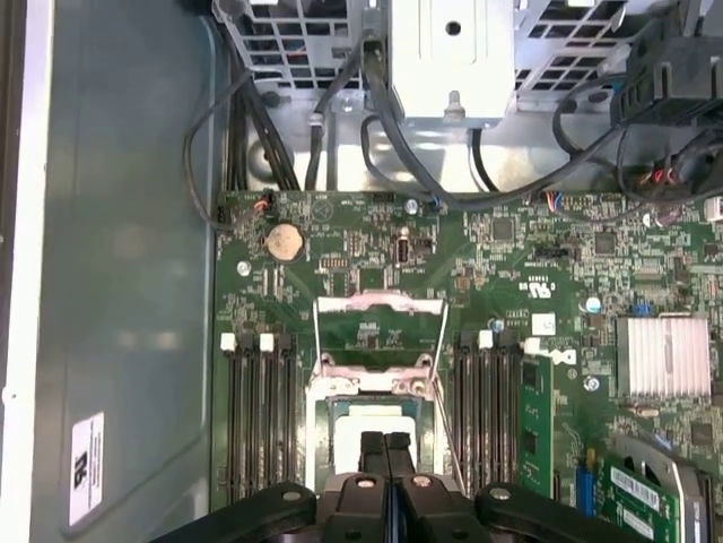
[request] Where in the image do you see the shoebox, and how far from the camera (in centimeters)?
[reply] not in the image
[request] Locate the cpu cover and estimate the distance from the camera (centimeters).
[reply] (x=381, y=301), 25 cm
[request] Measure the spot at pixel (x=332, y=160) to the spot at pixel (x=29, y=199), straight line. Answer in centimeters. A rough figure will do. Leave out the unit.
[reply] 19
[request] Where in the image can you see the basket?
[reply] no basket in this image
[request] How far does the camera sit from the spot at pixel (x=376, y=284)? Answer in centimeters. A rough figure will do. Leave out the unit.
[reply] 25
